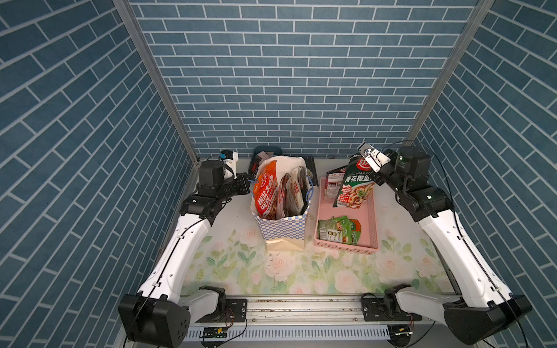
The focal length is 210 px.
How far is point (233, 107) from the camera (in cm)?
102.7
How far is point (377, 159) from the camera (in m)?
0.59
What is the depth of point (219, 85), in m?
0.94
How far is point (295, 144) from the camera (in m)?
1.21
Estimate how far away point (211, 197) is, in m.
0.55
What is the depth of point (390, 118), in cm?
107.6
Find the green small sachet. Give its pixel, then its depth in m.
(344, 229), 0.906 m
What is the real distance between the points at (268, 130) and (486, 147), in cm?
89.4
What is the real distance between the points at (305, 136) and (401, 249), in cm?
70.5
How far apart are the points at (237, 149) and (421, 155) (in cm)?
96.6
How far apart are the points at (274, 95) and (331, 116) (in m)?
0.30
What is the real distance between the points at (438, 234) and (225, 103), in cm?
95.5
